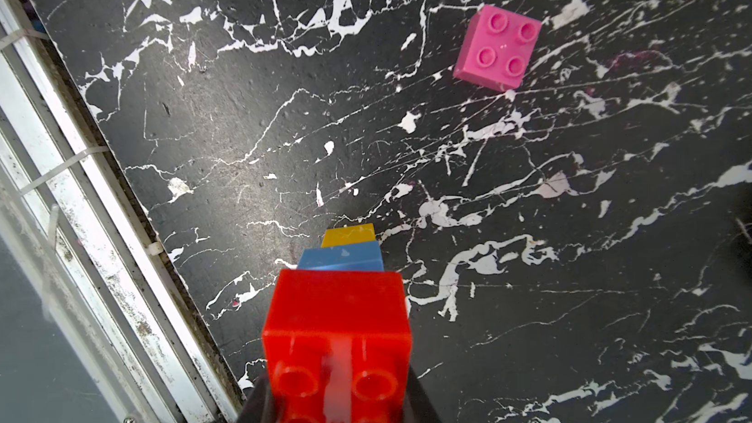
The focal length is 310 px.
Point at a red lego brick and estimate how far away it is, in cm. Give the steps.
Pixel: (338, 338)
Edge pixels: (267, 368), (407, 368)
Apparent size = 407 - 267 = 140 px
Physical size ≈ 3.0 cm
Distance from the camera = focal length × physical size / apparent size = 310 × 3.0 / 140 = 6.6 cm
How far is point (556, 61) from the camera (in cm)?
18.1
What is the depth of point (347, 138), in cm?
19.4
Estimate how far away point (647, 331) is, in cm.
21.1
